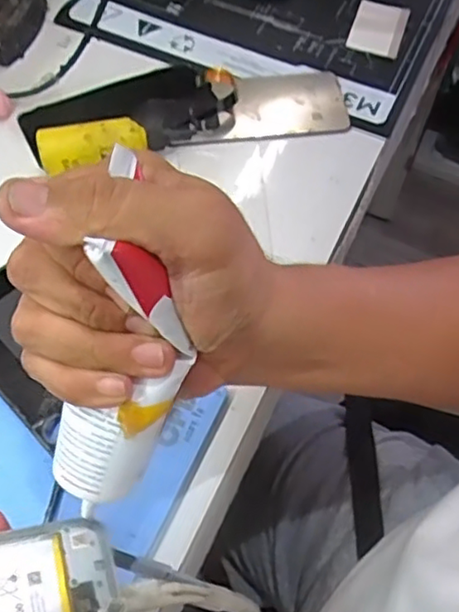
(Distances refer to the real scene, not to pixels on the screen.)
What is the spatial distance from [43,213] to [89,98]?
379 mm

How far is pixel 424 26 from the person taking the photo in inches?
24.78

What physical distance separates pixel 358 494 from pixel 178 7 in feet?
1.61

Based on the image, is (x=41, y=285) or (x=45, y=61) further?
(x=45, y=61)

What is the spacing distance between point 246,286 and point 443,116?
4.386ft

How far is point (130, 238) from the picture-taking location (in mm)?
203

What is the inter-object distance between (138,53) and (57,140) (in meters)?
0.16

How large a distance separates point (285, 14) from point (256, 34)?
40 millimetres

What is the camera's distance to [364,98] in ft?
1.82

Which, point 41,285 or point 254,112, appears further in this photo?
point 254,112

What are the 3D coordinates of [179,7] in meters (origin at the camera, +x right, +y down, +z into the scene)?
(-0.048, -0.292, 0.625)

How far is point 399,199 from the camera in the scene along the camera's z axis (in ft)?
4.65

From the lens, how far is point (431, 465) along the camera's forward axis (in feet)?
1.68

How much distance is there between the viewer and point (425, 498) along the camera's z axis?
499mm

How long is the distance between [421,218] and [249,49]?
0.95 meters

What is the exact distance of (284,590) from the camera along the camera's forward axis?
0.55 metres

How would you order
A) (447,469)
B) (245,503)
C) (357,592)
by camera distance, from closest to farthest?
1. (357,592)
2. (447,469)
3. (245,503)

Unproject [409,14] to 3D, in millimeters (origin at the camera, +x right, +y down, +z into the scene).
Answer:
(178, -287, 618)

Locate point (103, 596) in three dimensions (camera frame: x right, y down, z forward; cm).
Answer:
(-5.3, 12.3, 26.9)

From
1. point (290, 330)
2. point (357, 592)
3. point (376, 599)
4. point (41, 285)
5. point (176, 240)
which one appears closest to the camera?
point (176, 240)

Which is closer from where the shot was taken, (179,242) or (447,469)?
(179,242)

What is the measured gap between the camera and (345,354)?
0.990 feet

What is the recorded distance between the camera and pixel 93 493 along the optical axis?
0.828 feet
